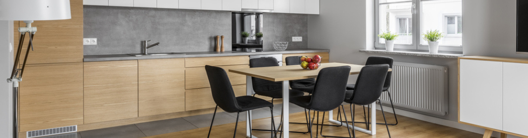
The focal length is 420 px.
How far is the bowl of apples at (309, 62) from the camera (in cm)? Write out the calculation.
Edges: (300, 58), (321, 58)
Actual size ≈ 19.7 cm
Apparent size = 321 − 300 = 21 px
Depth = focal length × actual size ÷ apparent size = 420 × 19.7 ÷ 21 = 394.0 cm
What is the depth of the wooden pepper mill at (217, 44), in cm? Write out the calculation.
Edges: (217, 35), (217, 51)
Actual size ≈ 22.1 cm
Apparent size = 51 − 35 = 16 px
Depth = focal length × actual size ÷ apparent size = 420 × 22.1 ÷ 16 = 580.1 cm
